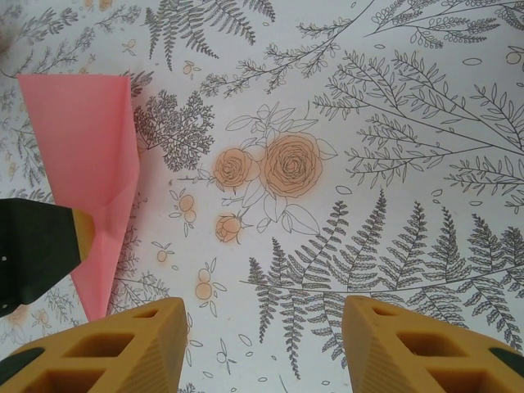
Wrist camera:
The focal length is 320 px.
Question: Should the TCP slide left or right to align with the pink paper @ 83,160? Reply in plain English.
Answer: In the photo, the pink paper @ 83,160 is found to the left of the gripper.

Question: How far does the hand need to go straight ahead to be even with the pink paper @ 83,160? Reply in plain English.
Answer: For the fingertips to be even with the pink paper @ 83,160, the arm must advance 6 inches.

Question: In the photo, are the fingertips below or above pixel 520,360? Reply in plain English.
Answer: In the photo, the fingertips are above pixel 520,360.

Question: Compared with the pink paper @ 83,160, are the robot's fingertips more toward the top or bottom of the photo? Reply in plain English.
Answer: The robot's fingertips are nearer the bottom of the photo than the pink paper @ 83,160.

